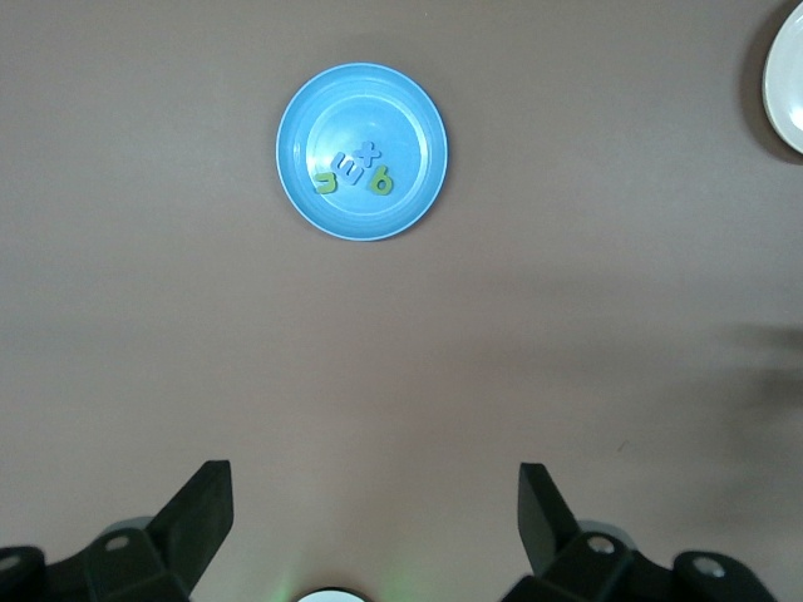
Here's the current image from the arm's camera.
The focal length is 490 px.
Question: Teleop here, how wide is the blue plate so I can set the jaws? Tell me briefly.
Answer: The breadth of the blue plate is about 20.0 centimeters.

